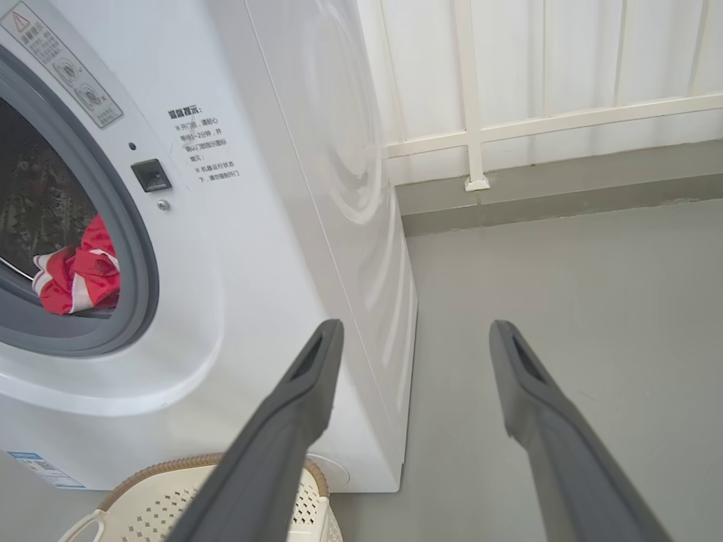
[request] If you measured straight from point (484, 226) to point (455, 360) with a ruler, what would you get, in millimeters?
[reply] Somewhere around 488 mm.
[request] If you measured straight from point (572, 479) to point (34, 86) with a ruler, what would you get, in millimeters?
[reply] Somewhere around 367 mm.
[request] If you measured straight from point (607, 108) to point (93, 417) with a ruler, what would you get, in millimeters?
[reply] Somewhere around 1220 mm.
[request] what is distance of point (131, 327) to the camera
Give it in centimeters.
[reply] 39.0 cm.
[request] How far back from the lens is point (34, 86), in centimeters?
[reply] Maybe 26.4 cm.
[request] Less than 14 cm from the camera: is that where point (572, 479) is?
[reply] yes
